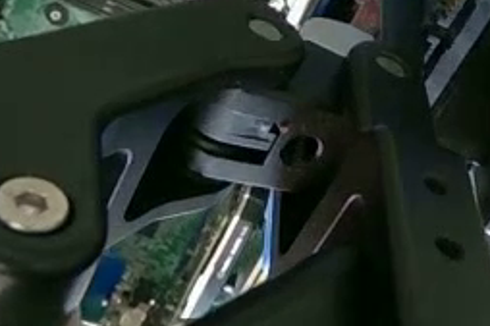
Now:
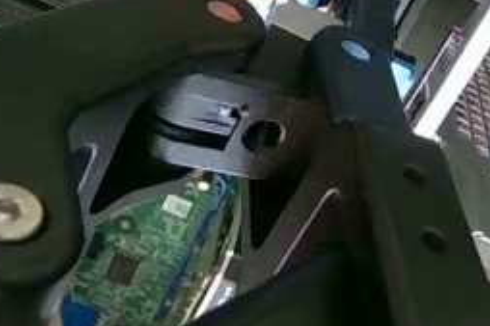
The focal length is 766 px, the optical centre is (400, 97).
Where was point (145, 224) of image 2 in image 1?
hidden
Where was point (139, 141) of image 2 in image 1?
moved
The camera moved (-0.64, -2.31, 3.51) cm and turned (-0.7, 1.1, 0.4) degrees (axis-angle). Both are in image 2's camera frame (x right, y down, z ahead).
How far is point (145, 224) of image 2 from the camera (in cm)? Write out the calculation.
Match in image 1: hidden, so can't triangulate
Depth by eye ≈ 39.2 cm
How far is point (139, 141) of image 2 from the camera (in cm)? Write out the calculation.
Match in image 1: it moved, so can't triangulate
Depth by eye ≈ 10.4 cm
